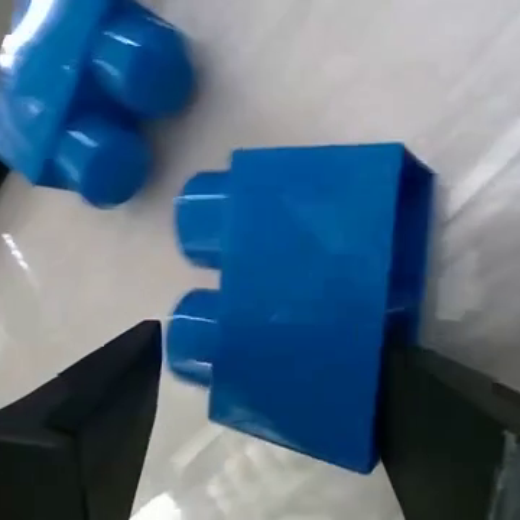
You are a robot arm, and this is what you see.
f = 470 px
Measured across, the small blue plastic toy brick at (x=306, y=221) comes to 0.052 m.
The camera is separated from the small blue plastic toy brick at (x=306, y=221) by 0.089 m.
